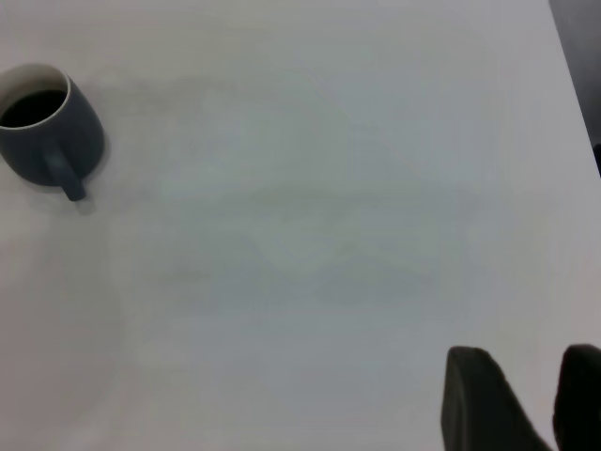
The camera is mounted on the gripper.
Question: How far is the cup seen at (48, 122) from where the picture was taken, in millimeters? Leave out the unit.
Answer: 481

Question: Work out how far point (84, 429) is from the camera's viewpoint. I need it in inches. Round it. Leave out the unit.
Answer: 17

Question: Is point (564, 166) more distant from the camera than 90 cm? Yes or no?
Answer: No

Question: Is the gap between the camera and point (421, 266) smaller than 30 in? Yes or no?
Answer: Yes

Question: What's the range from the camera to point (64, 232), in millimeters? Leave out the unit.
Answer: 527

